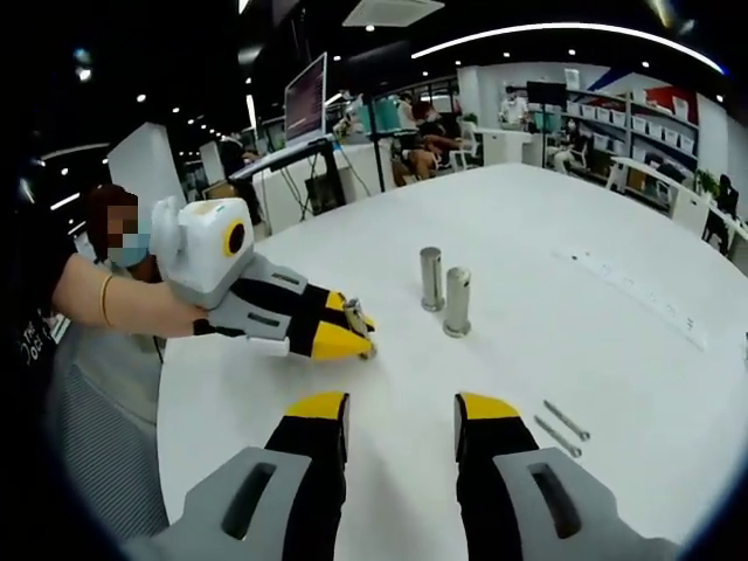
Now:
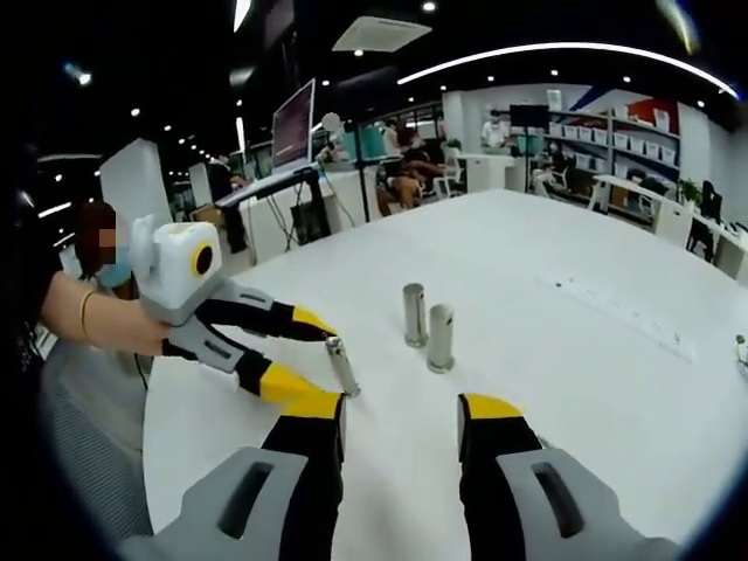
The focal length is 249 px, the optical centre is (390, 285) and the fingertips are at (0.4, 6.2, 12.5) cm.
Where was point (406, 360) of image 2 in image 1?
[422, 324]
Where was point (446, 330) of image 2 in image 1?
[463, 294]
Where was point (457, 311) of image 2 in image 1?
[473, 276]
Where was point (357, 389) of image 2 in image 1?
[373, 351]
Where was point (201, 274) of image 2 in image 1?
[233, 253]
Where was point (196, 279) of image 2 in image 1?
[229, 260]
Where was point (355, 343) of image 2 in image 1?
[372, 306]
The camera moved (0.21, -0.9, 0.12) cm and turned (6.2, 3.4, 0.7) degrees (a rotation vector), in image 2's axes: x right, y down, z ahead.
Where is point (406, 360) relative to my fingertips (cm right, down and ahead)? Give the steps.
In image 1: (422, 324)
Lens distortion: small
Without the rotation = (422, 324) rotated by (-6.2, -3.4, -0.7) degrees = (408, 352)
Disparity in y = 352 − 360 = -8 px, too small to triangulate
Depth by eye ≈ 23.6 cm
Right of the camera ≈ 1.6 cm
Down from the camera ≈ 7.4 cm
From the fingertips = (right, down, depth) − fingertips = (1.6, 7.4, 23.6) − (0.4, 6.2, 12.5) = (1.2, 1.2, 11.1) cm
Between the fingers? no
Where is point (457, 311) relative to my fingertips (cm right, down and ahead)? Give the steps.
In image 1: (473, 276)
Lens distortion: small
Without the rotation = (473, 276) rotated by (-6.2, -3.4, -0.7) degrees = (457, 302)
Disparity in y = 302 − 311 = -9 px, too small to triangulate
Depth by eye ≈ 29.0 cm
Right of the camera ≈ 8.1 cm
Down from the camera ≈ 3.1 cm
From the fingertips = (right, down, depth) − fingertips = (8.1, 3.1, 29.0) − (0.4, 6.2, 12.5) = (7.7, -3.1, 16.5) cm
Between the fingers? no
